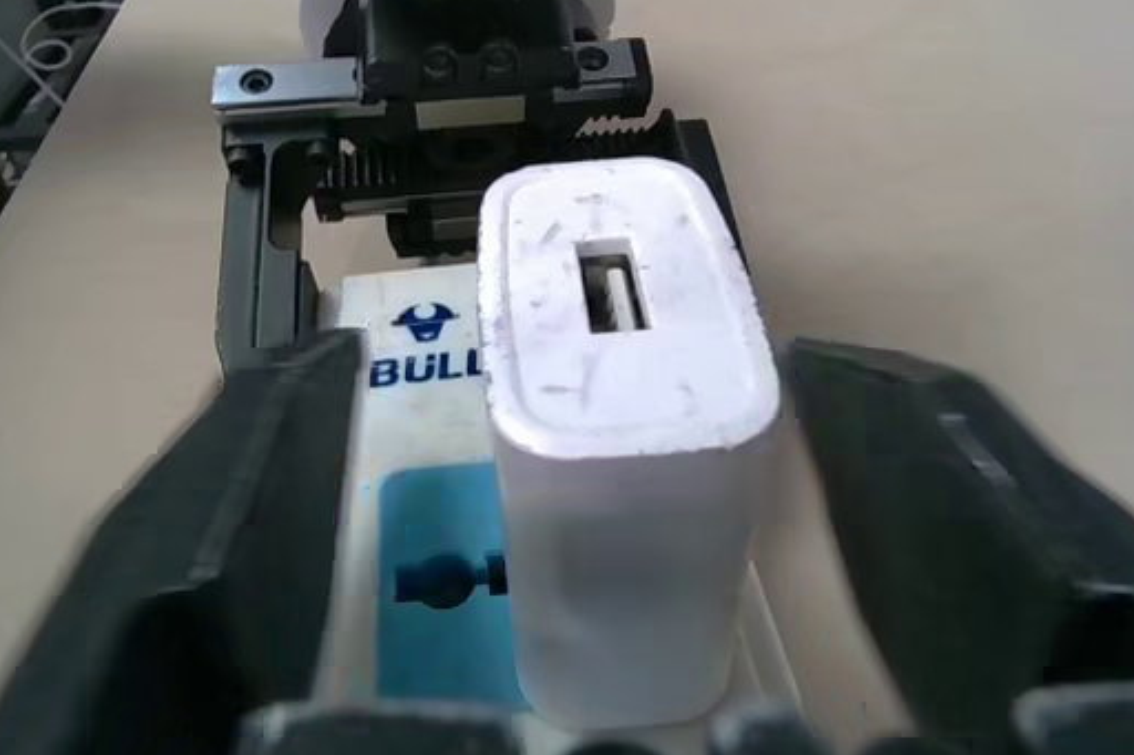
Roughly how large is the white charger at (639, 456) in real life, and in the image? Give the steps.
Real size ≈ 6.3 cm
Endpoints: (607, 163), (669, 720)
Size in pixels = √((669 - 607)² + (720 - 163)²) = 560 px
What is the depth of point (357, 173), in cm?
16.6
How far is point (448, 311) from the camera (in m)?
0.14
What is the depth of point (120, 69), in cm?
30.4
